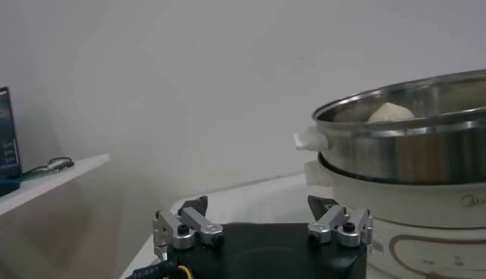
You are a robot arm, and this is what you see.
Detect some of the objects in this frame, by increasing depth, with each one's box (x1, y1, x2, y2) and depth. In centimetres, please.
- white electric steamer pot: [295, 71, 486, 278]; 25.7 cm
- black cable: [18, 157, 74, 180]; 62.4 cm
- black monitor: [0, 87, 21, 179]; 67.2 cm

